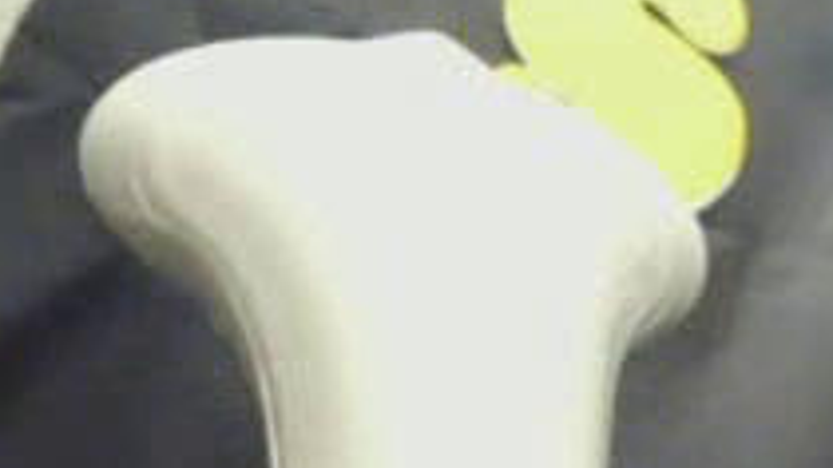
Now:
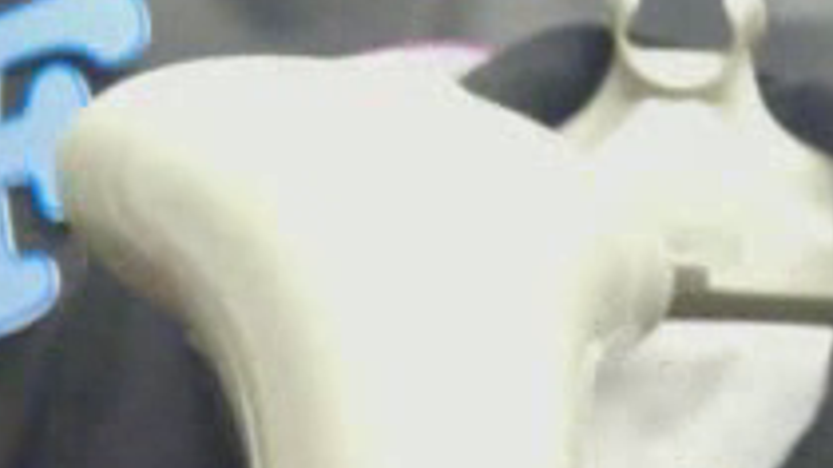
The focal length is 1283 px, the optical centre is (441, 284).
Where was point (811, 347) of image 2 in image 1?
out of view
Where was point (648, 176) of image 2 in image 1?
out of view
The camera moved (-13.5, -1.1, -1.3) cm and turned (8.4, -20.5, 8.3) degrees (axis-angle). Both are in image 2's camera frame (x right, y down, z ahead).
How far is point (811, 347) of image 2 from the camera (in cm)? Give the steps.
Match in image 1: out of view, so can't triangulate
Depth by eye ~ 36.5 cm
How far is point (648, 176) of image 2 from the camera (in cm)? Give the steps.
Match in image 1: out of view, so can't triangulate
Depth by eye ~ 43.1 cm
